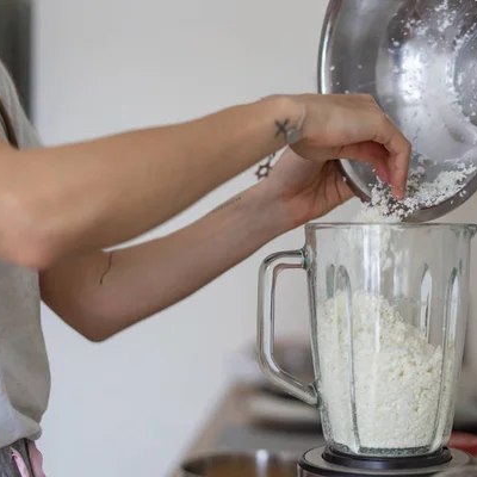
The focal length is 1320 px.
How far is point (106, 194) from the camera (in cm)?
98.0
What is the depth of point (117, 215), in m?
0.99
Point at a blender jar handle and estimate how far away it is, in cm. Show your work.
Pixel: (268, 324)
Opposite edges: (271, 255), (285, 391)
Size in the image = √((285 − 271)² + (391 − 255)²) = 137 px
True size ≈ 12.3 cm
Depth = focal length × true size / size in the image = 1320 × 12.3 / 137 = 118.5 cm
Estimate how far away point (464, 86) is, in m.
1.24
